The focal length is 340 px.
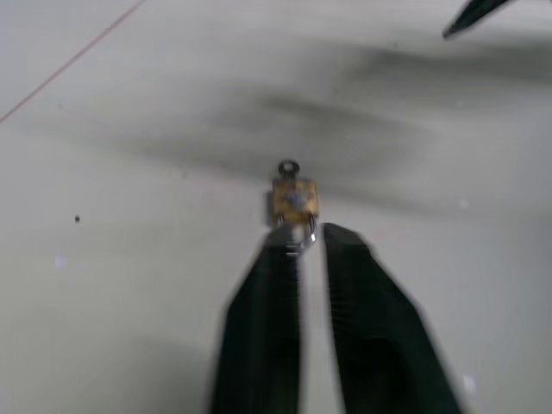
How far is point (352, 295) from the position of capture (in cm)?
6.9

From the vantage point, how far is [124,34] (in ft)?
0.93

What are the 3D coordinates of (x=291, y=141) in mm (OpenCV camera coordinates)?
(10, -42, 211)

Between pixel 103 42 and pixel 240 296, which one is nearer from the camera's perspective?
pixel 240 296

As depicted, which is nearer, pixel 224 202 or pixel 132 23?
pixel 224 202

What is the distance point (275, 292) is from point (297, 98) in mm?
191

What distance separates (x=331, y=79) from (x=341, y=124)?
0.160 ft

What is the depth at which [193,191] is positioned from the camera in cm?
18.7

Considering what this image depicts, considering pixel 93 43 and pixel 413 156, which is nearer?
pixel 413 156

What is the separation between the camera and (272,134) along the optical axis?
0.703ft

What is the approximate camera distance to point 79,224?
0.17m

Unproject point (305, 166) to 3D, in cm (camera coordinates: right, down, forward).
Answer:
(1.7, -2.5, 20.0)

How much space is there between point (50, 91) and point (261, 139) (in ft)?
0.52

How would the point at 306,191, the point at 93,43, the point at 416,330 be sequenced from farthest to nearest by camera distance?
the point at 93,43 > the point at 306,191 > the point at 416,330

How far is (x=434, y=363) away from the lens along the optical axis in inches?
2.32

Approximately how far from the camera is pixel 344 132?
0.714 ft

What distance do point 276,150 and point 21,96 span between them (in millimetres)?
186

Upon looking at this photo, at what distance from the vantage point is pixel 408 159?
20.5 cm

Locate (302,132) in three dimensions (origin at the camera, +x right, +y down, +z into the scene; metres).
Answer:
(0.017, -0.048, 0.216)

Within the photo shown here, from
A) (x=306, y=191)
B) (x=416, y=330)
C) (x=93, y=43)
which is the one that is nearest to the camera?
(x=416, y=330)

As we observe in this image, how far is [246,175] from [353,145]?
0.07 meters

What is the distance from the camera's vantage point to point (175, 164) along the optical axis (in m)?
0.20
